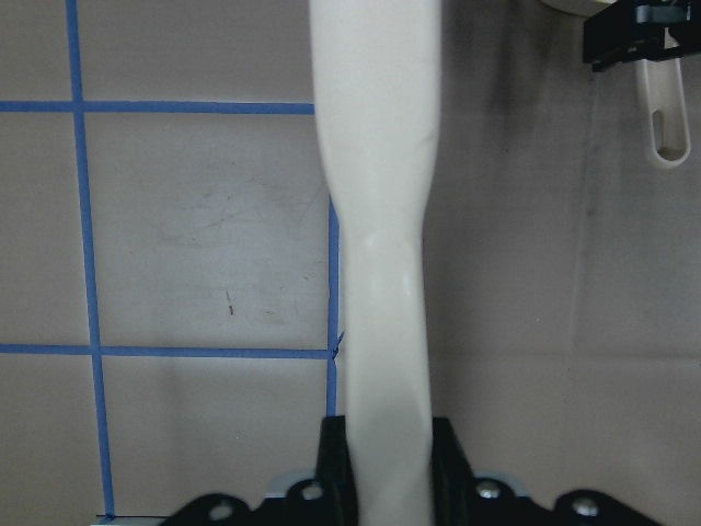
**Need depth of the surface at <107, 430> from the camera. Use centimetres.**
53.7

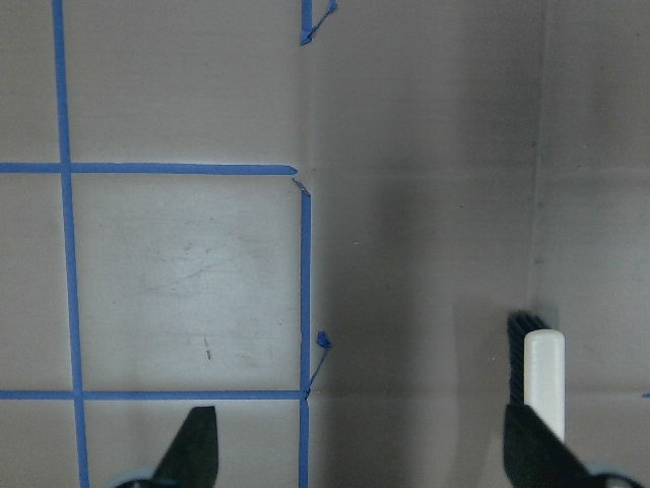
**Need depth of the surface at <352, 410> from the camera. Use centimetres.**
51.5

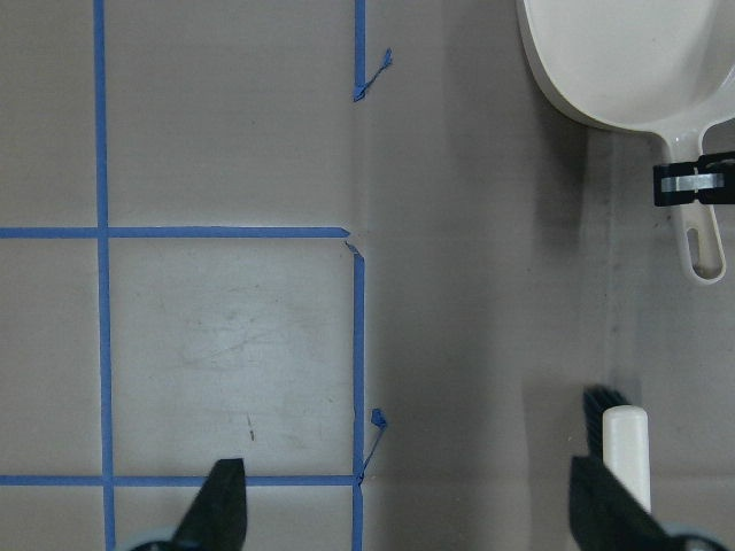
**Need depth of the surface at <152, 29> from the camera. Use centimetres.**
49.3

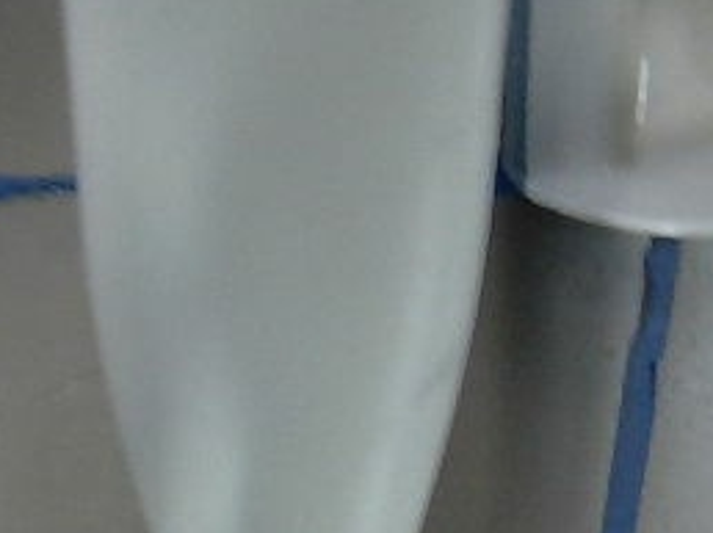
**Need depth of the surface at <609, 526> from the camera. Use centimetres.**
34.9

